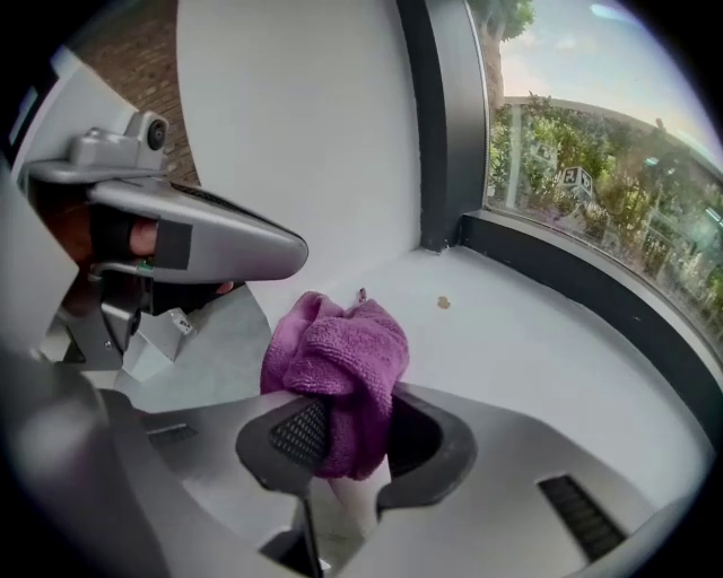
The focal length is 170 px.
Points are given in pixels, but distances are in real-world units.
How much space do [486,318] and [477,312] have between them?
12mm

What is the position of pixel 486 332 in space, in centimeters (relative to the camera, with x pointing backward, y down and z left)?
(-13.5, 3.6, -11.6)

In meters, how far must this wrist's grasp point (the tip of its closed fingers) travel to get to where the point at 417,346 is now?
0.067

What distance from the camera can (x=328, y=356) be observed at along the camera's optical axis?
0.247ft

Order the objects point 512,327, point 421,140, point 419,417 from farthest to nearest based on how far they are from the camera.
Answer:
point 421,140 → point 512,327 → point 419,417

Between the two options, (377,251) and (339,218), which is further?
(377,251)

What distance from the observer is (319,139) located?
12.8 centimetres

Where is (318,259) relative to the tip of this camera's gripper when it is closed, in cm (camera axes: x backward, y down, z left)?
(-8.6, -9.3, 4.2)

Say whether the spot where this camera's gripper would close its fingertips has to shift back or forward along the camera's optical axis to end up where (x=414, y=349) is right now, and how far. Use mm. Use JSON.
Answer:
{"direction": "forward", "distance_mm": 32}

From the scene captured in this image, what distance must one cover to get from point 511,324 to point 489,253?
0.408ft

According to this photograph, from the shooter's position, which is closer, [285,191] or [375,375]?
[375,375]

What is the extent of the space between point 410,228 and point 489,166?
18.1cm

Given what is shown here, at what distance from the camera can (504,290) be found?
6.55 inches

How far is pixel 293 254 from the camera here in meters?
0.086

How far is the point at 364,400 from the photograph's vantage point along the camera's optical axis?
0.071m

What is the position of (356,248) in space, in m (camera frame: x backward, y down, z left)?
(-0.214, -0.057, 0.005)

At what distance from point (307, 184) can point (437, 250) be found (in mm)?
197

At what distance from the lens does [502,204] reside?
0.743 ft

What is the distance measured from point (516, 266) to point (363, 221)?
0.703ft

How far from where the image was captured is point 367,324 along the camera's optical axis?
0.095 m

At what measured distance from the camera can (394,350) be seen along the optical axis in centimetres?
9.1

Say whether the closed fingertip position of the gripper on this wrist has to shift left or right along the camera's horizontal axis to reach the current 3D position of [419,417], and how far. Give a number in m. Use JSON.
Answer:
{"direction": "right", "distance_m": 0.032}

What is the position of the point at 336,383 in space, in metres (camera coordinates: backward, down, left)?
(-0.072, 0.041, 0.011)

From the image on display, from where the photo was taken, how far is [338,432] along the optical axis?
2.90 inches

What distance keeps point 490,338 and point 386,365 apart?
0.115 m

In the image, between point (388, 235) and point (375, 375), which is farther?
point (388, 235)

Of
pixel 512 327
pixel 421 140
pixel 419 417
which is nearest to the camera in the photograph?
pixel 419 417
